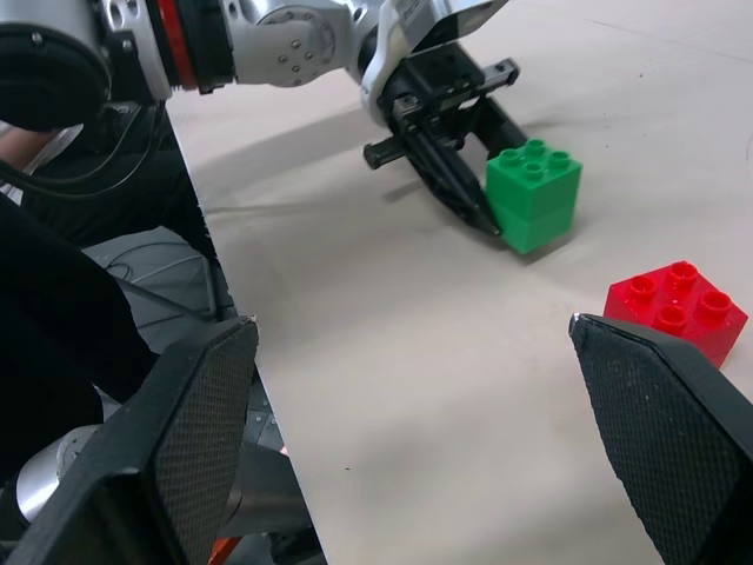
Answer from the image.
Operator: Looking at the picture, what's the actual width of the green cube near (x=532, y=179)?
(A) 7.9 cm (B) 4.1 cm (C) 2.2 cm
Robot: (B)
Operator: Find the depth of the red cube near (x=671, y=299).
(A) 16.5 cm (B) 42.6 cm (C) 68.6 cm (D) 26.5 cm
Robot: (A)
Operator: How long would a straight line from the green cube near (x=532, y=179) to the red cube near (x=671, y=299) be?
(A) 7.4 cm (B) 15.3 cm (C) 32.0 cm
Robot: (A)
